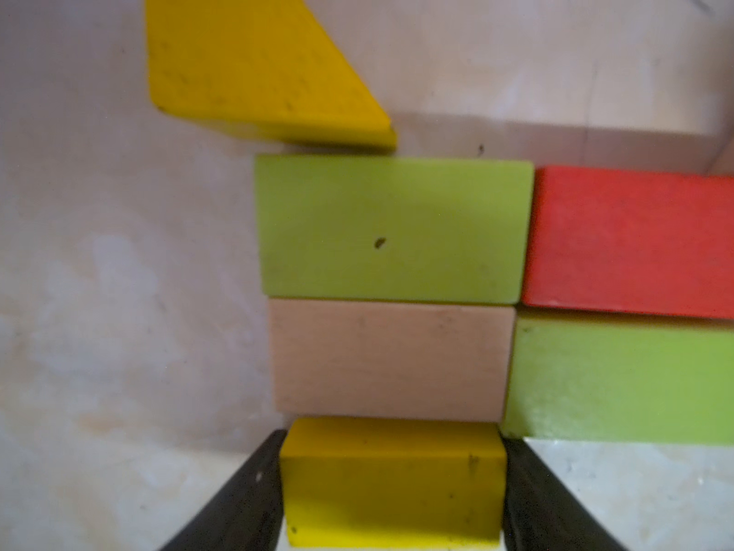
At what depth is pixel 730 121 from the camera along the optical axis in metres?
0.068

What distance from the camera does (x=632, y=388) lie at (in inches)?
2.77

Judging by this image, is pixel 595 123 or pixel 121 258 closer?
pixel 595 123

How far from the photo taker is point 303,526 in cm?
8.5

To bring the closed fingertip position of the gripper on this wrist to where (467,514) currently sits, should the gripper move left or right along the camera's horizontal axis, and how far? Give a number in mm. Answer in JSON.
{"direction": "right", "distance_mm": 18}

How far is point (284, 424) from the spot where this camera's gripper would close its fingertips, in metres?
0.034

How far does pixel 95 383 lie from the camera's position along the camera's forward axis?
104mm

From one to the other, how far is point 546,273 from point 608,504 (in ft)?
0.277

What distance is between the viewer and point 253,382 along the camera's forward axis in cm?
9.8

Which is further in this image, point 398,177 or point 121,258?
point 121,258

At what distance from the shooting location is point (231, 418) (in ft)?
0.334

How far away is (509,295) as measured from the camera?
69mm

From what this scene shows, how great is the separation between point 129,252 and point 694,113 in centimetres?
15.1

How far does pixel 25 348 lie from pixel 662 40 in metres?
0.191

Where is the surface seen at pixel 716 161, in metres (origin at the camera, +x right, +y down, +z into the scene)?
(0.088, -0.027, 0.070)

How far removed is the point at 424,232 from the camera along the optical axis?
0.067 m

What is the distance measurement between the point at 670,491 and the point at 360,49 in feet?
0.500

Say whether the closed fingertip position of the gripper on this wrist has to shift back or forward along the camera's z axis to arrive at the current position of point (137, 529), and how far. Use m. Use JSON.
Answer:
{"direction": "forward", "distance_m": 0.021}

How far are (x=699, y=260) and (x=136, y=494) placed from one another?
6.86 inches

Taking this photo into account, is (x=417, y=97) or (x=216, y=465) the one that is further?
(x=216, y=465)

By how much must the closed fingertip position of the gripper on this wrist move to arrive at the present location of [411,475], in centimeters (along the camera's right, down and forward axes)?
(0.3, -0.2, -1.7)

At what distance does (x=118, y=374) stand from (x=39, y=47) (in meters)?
0.083

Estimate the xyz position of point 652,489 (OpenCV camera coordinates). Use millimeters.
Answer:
(91, 64, 92)

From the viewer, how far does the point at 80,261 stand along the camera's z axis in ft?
0.312

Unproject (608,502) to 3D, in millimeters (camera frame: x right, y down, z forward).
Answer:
(78, 69, 95)
